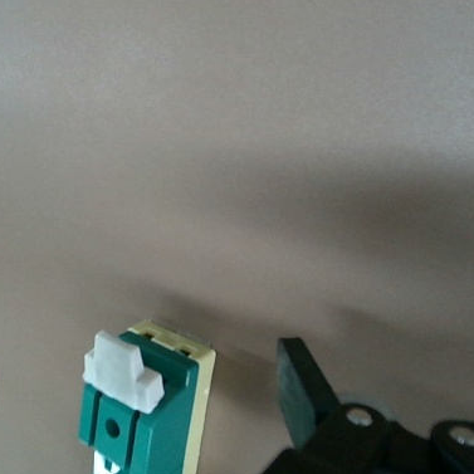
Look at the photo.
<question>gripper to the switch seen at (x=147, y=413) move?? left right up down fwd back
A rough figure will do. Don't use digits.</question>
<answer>Right three millimetres, down forty-one millimetres, forward thirty-three millimetres.</answer>
